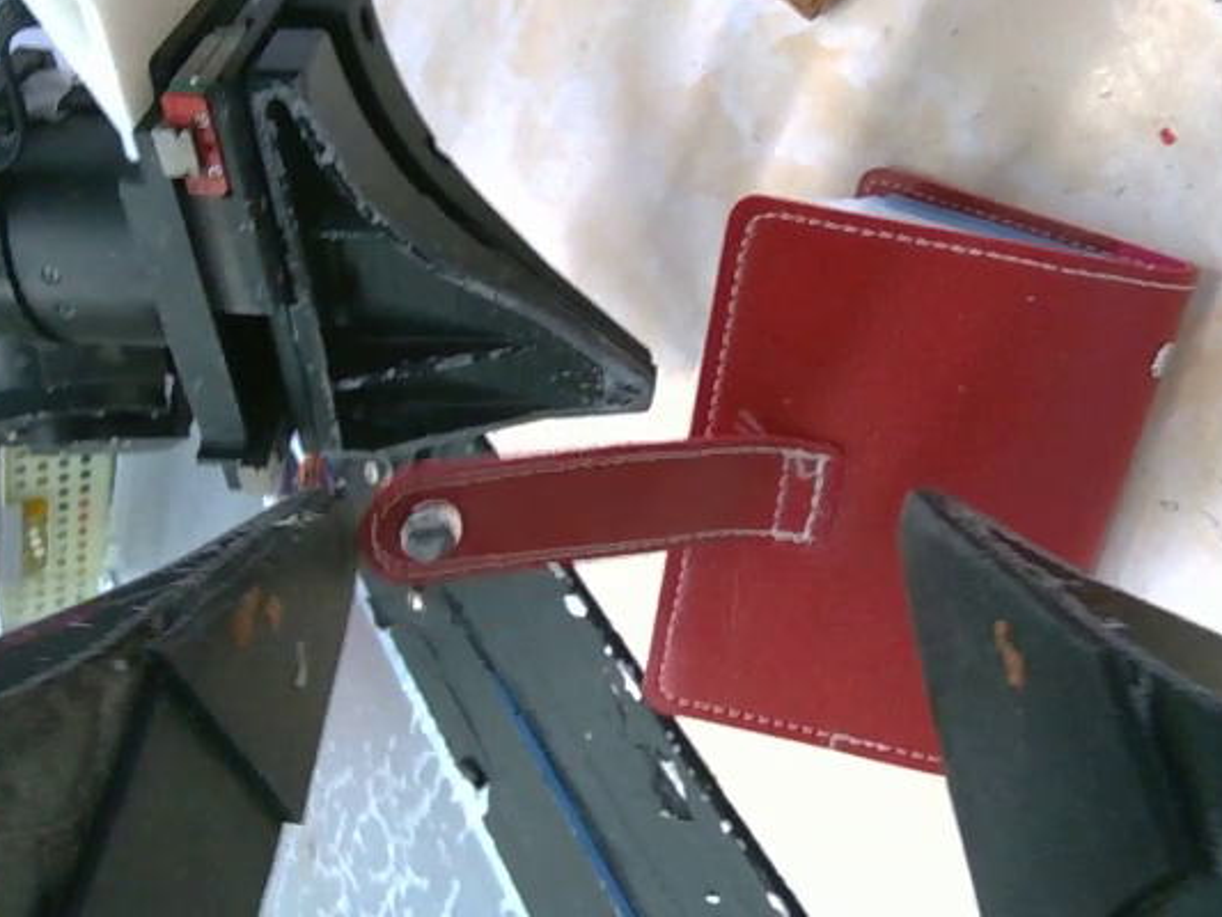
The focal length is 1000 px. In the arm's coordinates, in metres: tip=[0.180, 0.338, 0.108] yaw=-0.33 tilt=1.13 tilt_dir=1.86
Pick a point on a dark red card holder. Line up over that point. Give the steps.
Dark red card holder: pixel (934, 356)
Spot straight below the gripper: (861, 477)
Offset right in the image ~ 0.011 m
Offset up in the image ~ 0.023 m
Image right, in the arm's axes = (cos(yaw), sin(yaw)) = (cos(-0.33), sin(-0.33)) = (0.946, -0.324)
Image up, in the arm's axes = (-sin(yaw), cos(yaw)) = (0.324, 0.946)
Move = offset right * image right + offset up * image up = 0.011 * (0.946, -0.324) + 0.023 * (0.324, 0.946) = (0.018, 0.018) m
Target = tip + move = (0.180, 0.338) + (0.018, 0.018) = (0.198, 0.356) m
Length of the move = sqrt(0.018**2 + 0.018**2) = 0.025 m
Already lined up (within 0.02 m)? 0.025 >= 0.02, so no
